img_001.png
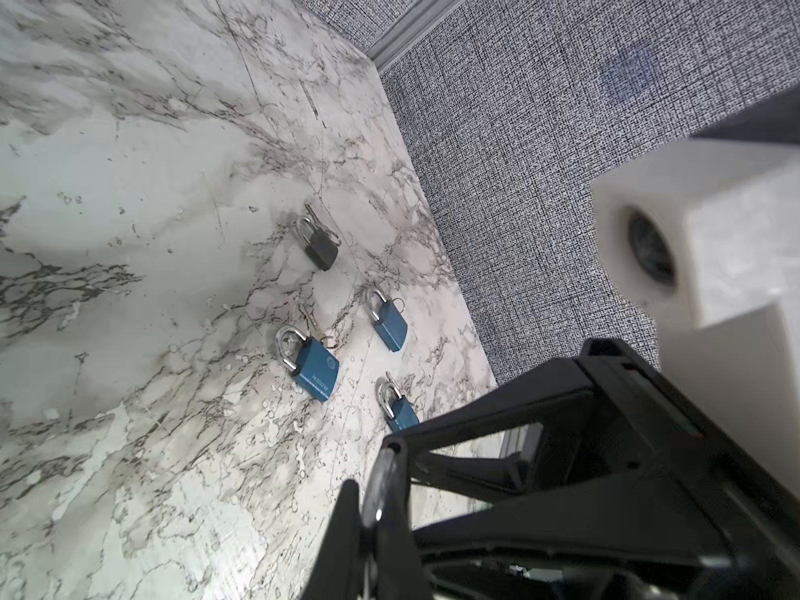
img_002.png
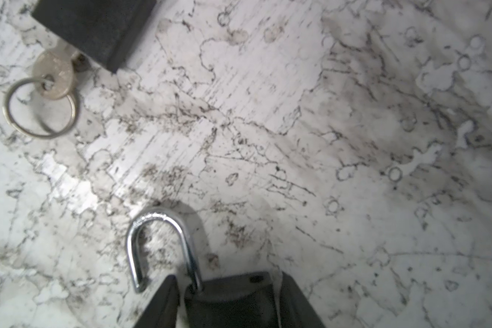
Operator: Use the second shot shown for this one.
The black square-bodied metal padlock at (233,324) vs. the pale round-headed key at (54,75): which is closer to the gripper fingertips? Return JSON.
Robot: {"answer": "black square-bodied metal padlock"}
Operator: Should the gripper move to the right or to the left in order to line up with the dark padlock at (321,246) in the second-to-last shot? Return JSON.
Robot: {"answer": "left"}
